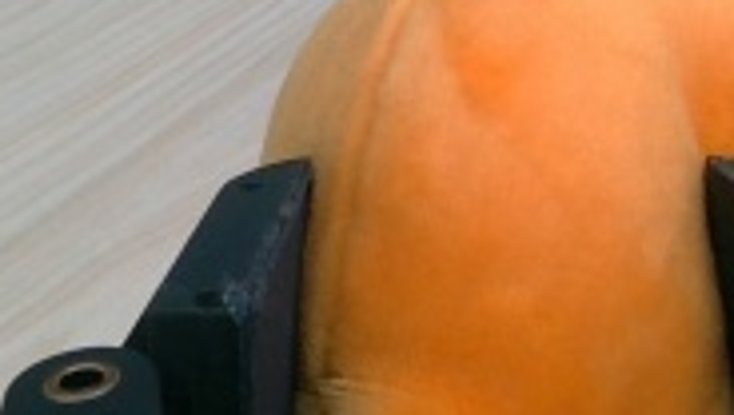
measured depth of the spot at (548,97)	3.5 in
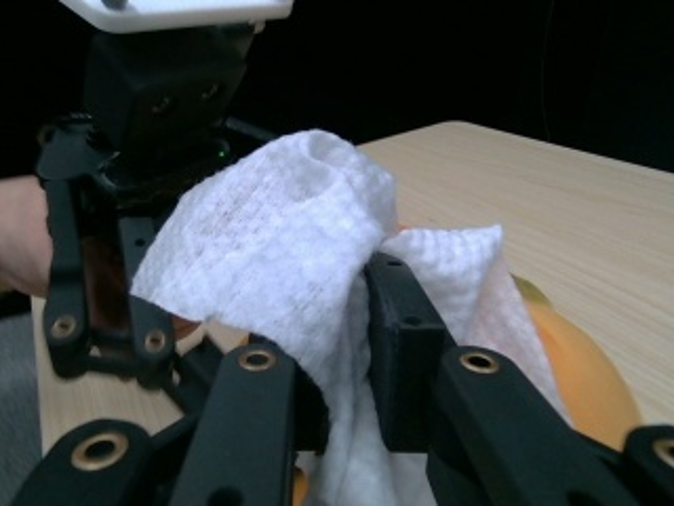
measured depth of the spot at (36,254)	8.2 in
